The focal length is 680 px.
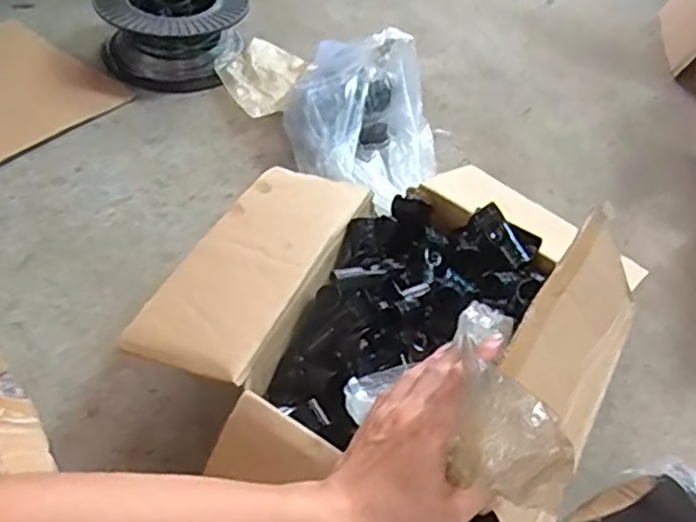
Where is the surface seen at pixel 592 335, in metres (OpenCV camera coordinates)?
(0.227, 0.069, 0.625)

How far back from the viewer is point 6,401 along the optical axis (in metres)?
0.55

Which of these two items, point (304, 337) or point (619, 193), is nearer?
point (304, 337)

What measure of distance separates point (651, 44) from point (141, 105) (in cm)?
100.1

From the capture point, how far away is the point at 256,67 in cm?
110.8

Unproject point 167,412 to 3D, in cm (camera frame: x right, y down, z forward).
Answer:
(-18.8, 15.8, 71.6)

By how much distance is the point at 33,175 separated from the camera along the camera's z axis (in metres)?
0.95

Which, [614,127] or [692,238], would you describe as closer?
[692,238]

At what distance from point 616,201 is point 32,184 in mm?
845

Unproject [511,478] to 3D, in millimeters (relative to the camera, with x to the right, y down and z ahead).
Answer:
(104, 138, 426)

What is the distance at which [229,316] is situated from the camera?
2.124 feet

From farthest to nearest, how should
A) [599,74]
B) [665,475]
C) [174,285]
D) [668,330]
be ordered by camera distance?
[599,74] → [668,330] → [174,285] → [665,475]

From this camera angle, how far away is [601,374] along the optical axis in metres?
0.63

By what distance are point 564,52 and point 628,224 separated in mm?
485

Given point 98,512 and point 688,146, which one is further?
point 688,146

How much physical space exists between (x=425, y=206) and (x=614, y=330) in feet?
0.80

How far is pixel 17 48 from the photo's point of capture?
109.0 cm

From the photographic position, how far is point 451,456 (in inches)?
17.43

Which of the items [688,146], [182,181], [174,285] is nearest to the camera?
[174,285]

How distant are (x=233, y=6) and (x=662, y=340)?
0.81 m

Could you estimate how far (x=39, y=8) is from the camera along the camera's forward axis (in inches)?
50.62

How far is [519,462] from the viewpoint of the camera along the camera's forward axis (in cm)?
42.1

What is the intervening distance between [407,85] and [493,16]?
50.8 centimetres
